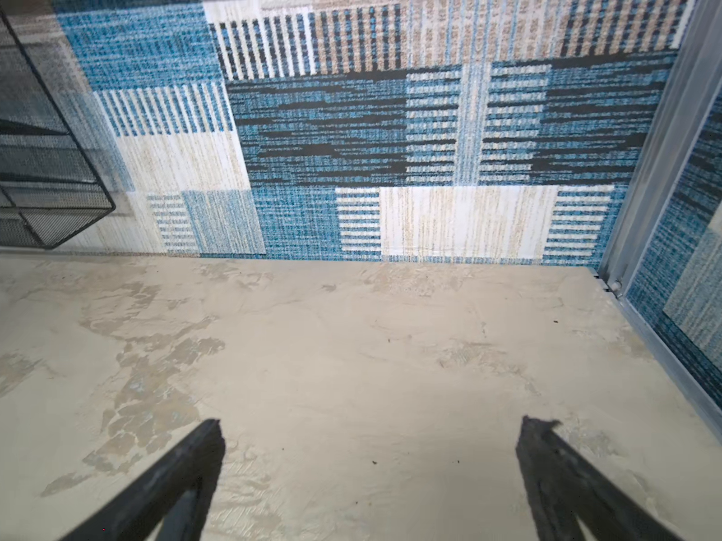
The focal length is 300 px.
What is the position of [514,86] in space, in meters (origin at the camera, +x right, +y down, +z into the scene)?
(0.191, -0.214, 0.369)

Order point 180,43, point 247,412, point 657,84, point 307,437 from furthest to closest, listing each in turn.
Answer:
point 180,43
point 657,84
point 247,412
point 307,437

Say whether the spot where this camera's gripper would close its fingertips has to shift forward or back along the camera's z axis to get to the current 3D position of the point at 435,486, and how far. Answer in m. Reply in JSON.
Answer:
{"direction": "forward", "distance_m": 0.136}

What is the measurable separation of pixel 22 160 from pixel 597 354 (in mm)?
903

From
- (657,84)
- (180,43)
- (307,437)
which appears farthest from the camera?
(180,43)

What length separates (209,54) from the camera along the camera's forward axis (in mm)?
414

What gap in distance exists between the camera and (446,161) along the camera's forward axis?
42.8 cm

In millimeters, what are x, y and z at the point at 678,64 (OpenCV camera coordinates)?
(354, -215, 324)

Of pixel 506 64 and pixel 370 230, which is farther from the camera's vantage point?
pixel 370 230

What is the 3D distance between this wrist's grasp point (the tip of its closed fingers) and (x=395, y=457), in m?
0.18

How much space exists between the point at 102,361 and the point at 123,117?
346mm

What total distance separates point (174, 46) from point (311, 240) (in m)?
0.31

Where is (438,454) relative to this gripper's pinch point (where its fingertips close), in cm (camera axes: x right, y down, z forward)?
(6.1, 9.2, 15.4)

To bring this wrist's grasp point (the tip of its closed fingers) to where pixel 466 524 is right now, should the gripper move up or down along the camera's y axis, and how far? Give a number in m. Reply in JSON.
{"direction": "down", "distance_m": 0.116}

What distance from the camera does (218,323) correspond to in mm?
403

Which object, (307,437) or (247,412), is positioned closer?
(307,437)

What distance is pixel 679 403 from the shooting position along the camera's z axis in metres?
0.26

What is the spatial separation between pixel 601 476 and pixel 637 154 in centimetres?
47.1

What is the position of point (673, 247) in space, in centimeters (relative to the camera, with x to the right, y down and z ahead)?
(38.4, -2.7, 35.8)

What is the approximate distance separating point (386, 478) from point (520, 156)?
15.53 inches

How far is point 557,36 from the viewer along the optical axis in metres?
0.34

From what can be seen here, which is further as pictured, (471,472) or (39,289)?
(39,289)

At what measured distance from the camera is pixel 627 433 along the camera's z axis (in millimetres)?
247

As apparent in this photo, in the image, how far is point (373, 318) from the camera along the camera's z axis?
0.38m

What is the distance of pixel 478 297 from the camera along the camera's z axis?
0.40m

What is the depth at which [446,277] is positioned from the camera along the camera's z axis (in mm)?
441

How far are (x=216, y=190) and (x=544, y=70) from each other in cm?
49.7
